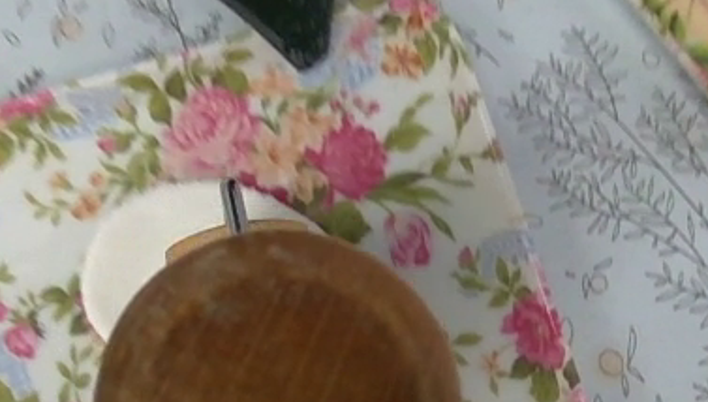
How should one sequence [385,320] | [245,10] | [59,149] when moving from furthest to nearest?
[59,149] > [245,10] > [385,320]

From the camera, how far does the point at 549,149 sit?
11.29 inches

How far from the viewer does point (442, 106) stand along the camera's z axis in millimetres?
282

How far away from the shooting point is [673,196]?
0.936ft

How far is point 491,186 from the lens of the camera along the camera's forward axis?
27.1 centimetres

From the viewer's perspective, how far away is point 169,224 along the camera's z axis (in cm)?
26.3

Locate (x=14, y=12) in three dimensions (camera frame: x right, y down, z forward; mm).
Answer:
(-123, -68, 288)

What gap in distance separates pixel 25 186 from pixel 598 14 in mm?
209

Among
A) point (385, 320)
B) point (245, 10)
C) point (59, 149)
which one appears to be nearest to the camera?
point (385, 320)

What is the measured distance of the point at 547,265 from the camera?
277 millimetres

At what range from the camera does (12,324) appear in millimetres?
260

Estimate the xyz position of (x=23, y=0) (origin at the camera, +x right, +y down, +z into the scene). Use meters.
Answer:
(-0.120, -0.072, 0.289)

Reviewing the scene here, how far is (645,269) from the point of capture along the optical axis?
0.915 ft

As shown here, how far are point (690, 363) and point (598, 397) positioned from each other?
3.3cm

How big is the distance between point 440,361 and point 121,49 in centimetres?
23.6

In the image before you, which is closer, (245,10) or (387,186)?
(245,10)

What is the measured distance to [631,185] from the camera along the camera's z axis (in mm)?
285

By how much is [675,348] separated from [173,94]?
188mm

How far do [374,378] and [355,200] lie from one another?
0.659 ft

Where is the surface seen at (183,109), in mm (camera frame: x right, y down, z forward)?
(-60, -31, 281)

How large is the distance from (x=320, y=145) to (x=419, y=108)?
1.43 inches

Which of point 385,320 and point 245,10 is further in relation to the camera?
point 245,10

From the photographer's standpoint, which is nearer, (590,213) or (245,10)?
(245,10)
